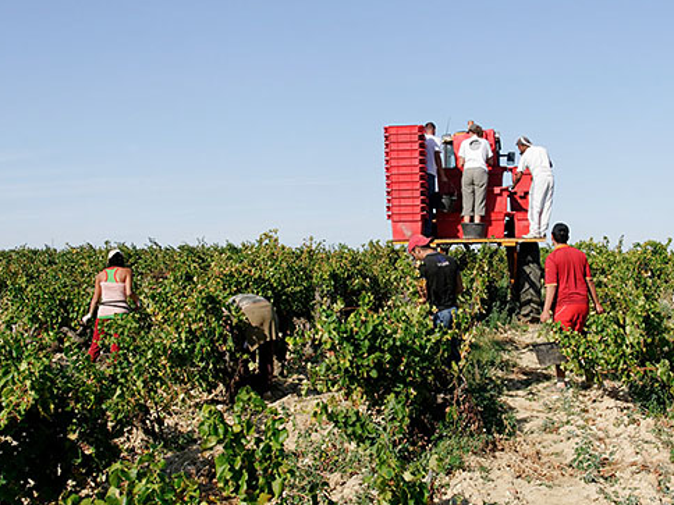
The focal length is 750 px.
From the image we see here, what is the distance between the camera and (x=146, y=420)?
6.74 meters

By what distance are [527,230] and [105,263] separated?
9161 mm

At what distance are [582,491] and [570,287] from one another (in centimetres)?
241

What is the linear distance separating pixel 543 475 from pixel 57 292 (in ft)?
27.5

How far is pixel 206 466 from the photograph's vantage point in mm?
5696

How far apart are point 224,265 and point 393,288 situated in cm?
265

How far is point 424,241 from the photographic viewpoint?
6.94m

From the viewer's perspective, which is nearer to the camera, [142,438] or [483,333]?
[142,438]

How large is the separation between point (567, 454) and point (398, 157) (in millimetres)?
5538

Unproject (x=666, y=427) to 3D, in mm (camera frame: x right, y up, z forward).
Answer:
(2739, -1458, 5980)

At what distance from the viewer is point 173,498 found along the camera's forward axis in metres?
2.77

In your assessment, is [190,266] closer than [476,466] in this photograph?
No

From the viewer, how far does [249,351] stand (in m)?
7.48

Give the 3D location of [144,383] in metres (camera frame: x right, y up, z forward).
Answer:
(-1.59, -1.09, 6.33)

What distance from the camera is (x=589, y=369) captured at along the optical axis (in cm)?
698

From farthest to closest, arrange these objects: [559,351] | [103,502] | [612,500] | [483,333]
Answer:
1. [483,333]
2. [559,351]
3. [612,500]
4. [103,502]

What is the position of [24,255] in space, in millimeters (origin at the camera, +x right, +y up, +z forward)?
(-9104, -112, 22948)

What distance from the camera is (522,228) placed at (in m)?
10.9

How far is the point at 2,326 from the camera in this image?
37.0 feet

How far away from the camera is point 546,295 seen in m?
7.01

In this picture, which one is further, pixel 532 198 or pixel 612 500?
pixel 532 198

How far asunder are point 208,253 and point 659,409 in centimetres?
1043

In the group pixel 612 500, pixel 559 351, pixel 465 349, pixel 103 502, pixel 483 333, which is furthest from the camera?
pixel 483 333
